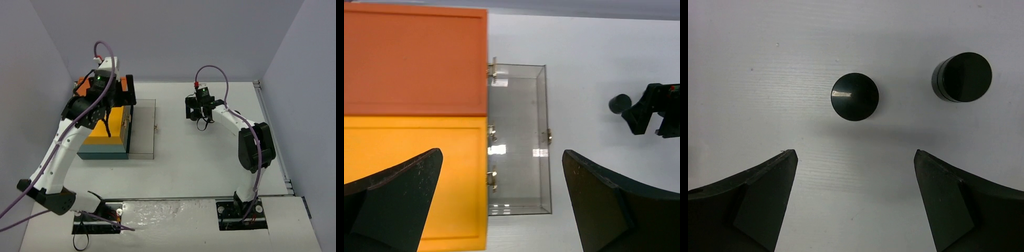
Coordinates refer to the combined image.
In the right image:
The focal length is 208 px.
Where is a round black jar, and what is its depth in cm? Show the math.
Pixel: (855, 96)
Edge pixels: (830, 97), (878, 97)
Size in pixels = 878 - 830 = 48 px
Physical size ~ 4.4 cm
Depth = focal length * physical size / size in pixels = 208 * 4.4 / 48 = 19.1 cm
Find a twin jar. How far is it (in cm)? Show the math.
Pixel: (961, 76)
Edge pixels: (961, 53), (961, 102)
Size in pixels = 102 - 53 = 49 px
Physical size ~ 4.3 cm
Depth = focal length * physical size / size in pixels = 208 * 4.3 / 49 = 18.3 cm
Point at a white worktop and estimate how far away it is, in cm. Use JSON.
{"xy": [766, 63], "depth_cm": 21.9}
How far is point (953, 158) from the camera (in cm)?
22.5
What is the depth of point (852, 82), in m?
0.189
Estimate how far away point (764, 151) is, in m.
0.232
